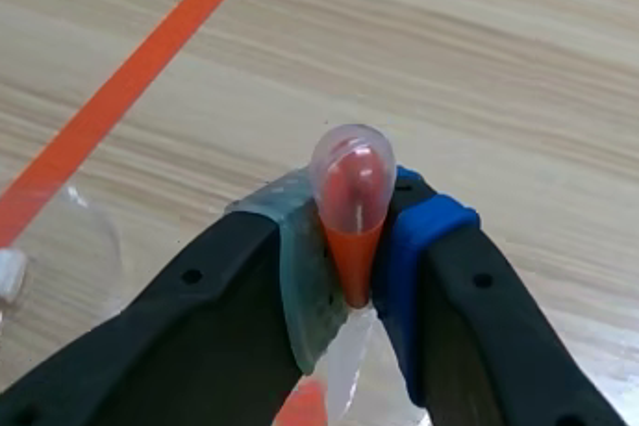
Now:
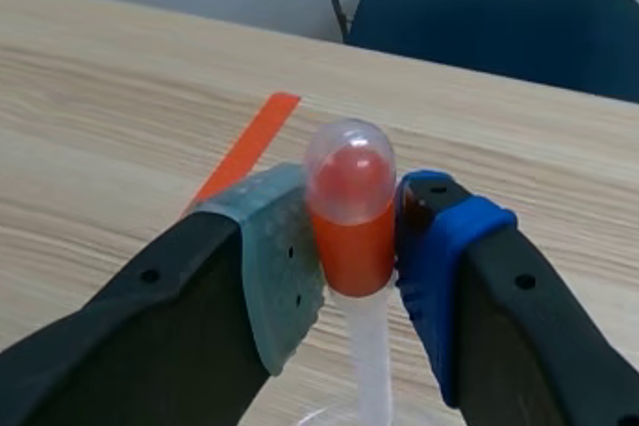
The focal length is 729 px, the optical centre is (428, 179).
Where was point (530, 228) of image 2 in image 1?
[514, 112]
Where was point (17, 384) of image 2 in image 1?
on the gripper
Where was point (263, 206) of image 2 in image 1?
on the gripper
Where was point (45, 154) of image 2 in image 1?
out of view
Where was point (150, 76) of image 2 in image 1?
out of view
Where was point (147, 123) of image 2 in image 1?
out of view
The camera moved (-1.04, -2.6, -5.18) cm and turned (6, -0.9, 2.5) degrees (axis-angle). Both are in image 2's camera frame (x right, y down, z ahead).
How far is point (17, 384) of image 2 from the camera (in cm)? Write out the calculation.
Same point in image 1: it moves with the camera, so can't triangulate
Depth by eye ≈ 6.4 cm
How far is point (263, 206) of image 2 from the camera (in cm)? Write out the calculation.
Same point in image 1: it moves with the camera, so can't triangulate
Depth by eye ≈ 9.7 cm
